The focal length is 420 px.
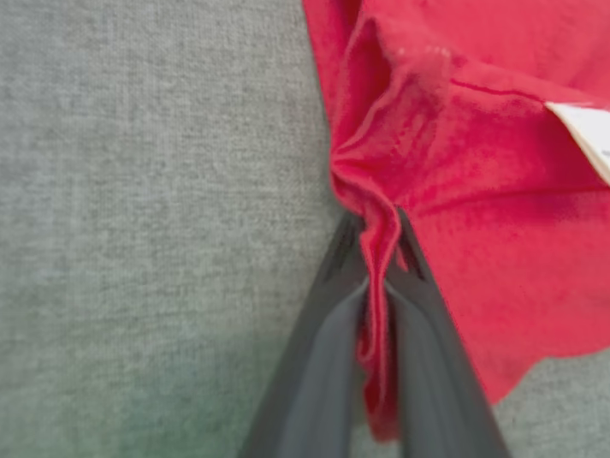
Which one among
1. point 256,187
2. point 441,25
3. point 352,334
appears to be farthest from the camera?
point 441,25

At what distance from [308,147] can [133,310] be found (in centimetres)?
4.9

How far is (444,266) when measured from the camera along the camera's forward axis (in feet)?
0.32

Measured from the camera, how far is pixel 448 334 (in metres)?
0.07

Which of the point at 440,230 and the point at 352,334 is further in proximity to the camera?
the point at 440,230

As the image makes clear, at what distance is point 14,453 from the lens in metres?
0.08

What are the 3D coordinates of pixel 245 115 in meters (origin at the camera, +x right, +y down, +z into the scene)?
(-0.013, -0.026, 0.096)

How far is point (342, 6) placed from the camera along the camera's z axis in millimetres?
106

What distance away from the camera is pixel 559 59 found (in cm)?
12.4

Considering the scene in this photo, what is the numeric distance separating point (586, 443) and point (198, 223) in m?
0.11

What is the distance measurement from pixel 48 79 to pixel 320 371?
0.08 metres

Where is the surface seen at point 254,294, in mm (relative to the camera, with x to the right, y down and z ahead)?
(-10, 13, 89)

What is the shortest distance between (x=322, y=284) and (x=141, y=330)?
0.04 meters

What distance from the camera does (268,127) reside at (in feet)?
0.32

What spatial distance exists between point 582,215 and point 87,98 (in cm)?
12.9

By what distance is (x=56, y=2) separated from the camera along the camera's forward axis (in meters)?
0.09

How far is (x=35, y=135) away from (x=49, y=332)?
0.123ft

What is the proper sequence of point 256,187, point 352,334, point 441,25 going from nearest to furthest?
point 352,334 → point 256,187 → point 441,25

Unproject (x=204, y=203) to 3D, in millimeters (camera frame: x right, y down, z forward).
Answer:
(-20, -6, 90)

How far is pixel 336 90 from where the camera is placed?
0.327ft

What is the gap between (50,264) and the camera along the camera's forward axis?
8.3 centimetres

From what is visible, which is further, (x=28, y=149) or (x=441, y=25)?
(x=441, y=25)

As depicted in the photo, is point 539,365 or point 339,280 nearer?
point 339,280
